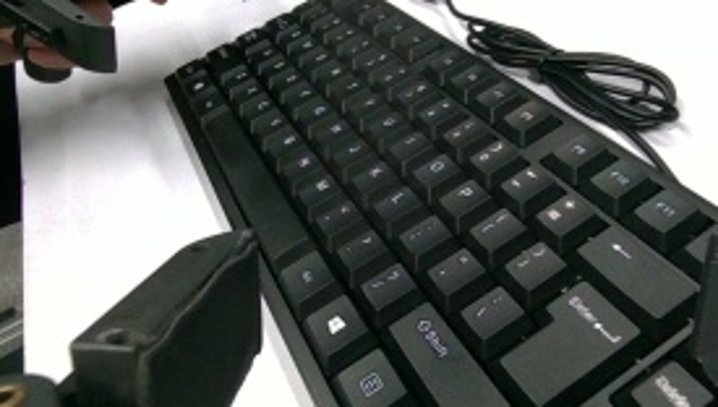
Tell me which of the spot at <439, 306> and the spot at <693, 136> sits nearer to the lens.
the spot at <439, 306>

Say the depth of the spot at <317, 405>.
16 cm

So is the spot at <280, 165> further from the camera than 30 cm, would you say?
no

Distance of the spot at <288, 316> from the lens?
18 cm

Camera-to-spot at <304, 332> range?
18 cm

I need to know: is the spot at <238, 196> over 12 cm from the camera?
yes

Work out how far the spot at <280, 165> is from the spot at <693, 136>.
16 cm

